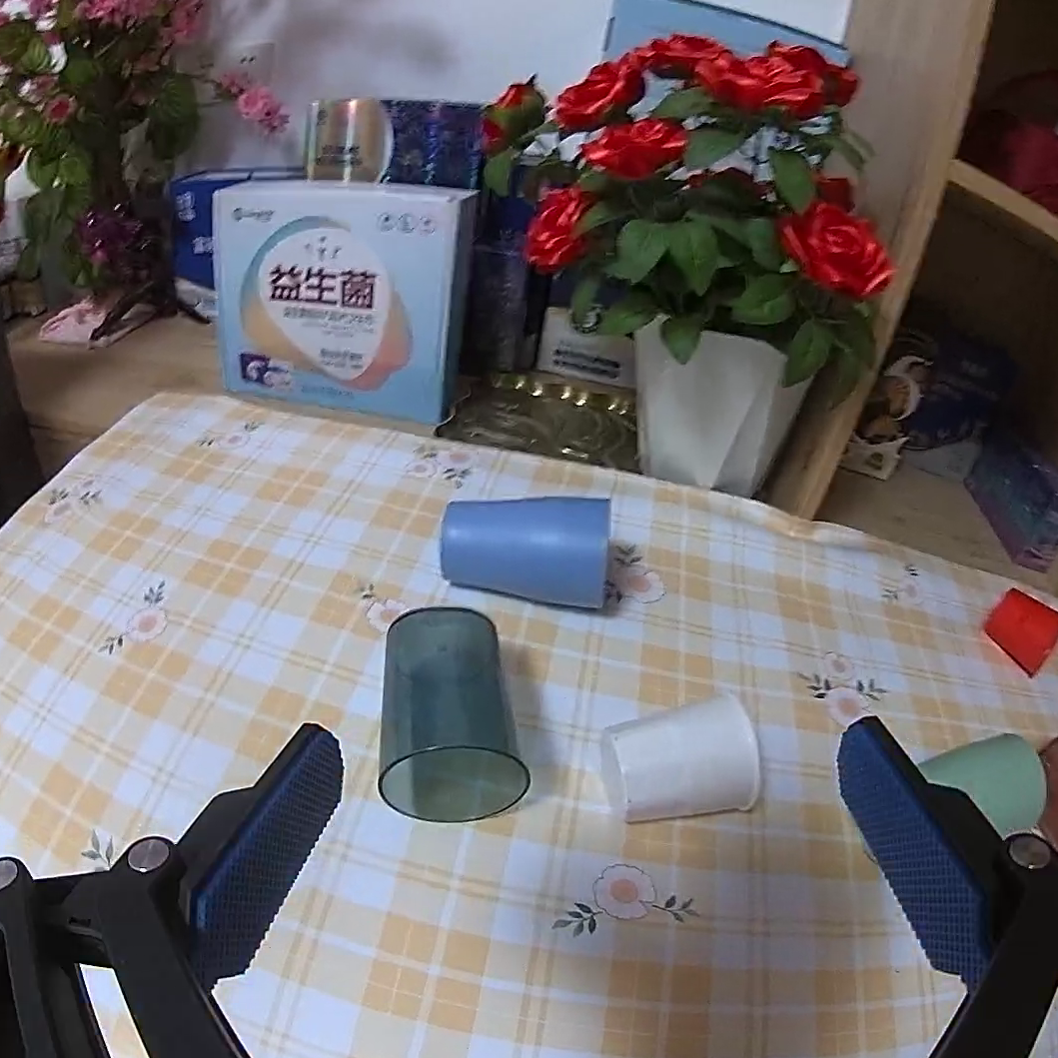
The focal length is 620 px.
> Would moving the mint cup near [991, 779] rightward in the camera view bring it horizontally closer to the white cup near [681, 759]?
no
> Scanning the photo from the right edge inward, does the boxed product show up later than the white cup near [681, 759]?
yes
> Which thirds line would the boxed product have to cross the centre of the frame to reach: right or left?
right
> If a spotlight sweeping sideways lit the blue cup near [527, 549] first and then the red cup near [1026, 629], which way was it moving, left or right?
right
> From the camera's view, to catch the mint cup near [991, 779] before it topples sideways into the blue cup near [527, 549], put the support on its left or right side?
left
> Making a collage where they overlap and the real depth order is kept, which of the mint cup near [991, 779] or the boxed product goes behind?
the boxed product
